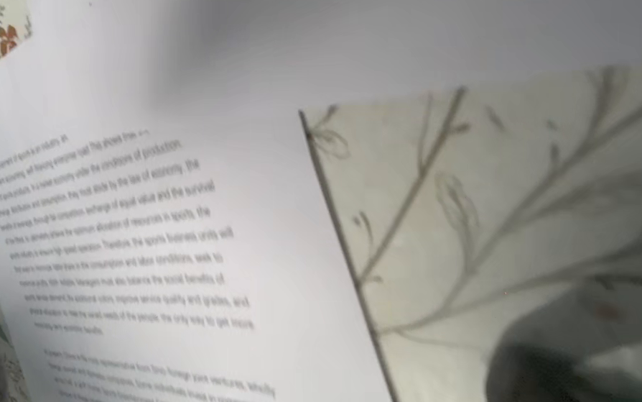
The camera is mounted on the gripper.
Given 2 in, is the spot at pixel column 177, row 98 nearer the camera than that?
Nope
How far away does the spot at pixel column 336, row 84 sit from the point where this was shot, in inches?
Depth: 4.0 in.
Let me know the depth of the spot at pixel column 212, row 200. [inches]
It's about 5.2 in away.
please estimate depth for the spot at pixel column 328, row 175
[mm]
Depth: 110 mm.
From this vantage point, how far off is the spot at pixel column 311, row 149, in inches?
Its depth is about 4.3 in.
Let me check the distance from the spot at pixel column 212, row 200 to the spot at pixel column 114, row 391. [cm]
Around 11.0 cm, point to point.
